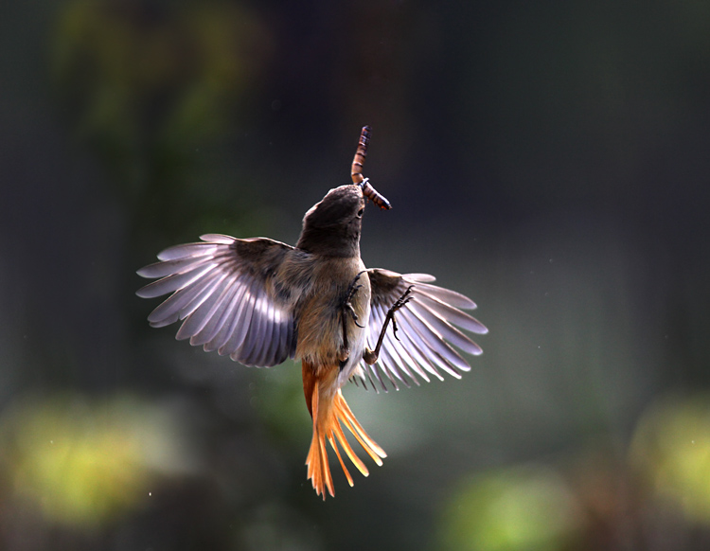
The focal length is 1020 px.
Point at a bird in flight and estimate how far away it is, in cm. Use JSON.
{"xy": [315, 313], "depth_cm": 48.1}
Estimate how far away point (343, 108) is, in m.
0.643
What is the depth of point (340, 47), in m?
0.643
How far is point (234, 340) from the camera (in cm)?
47.5
